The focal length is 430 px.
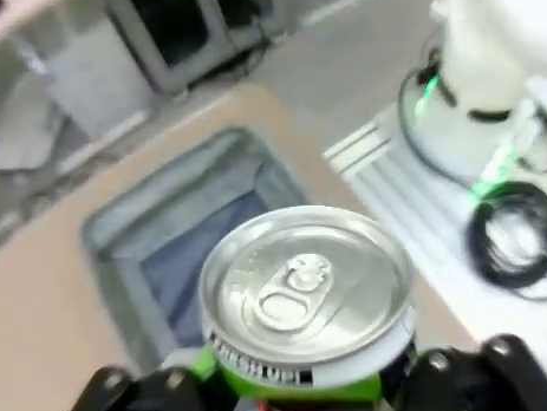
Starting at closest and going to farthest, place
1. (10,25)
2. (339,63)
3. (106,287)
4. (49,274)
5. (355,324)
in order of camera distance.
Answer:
(355,324) → (106,287) → (49,274) → (10,25) → (339,63)

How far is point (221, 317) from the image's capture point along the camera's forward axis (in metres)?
0.109

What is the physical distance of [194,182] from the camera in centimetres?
46.5

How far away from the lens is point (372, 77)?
159.4 cm

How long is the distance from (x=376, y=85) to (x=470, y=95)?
46.77 inches

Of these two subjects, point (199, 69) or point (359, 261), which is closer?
point (359, 261)

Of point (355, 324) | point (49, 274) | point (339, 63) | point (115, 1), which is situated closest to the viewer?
point (355, 324)

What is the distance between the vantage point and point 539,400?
78 millimetres

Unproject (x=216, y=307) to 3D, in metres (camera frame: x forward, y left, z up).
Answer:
(0.112, 0.015, -0.027)

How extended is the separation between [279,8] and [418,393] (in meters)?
1.765

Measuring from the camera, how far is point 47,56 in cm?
123.9

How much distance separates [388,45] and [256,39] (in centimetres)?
54.9

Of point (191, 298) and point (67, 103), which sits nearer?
point (191, 298)

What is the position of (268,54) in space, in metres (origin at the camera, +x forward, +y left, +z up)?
(1.730, 0.021, 0.633)

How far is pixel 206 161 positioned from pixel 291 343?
37.1cm

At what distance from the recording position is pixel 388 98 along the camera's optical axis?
154.0cm

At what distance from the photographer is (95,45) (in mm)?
1333

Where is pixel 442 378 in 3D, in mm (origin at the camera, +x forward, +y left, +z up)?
(93, -41, -42)

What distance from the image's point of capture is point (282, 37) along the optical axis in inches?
69.21

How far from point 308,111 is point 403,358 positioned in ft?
4.982

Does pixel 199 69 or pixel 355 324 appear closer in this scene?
pixel 355 324

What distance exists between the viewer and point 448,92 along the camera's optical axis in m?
0.480

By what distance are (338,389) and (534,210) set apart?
1.894ft
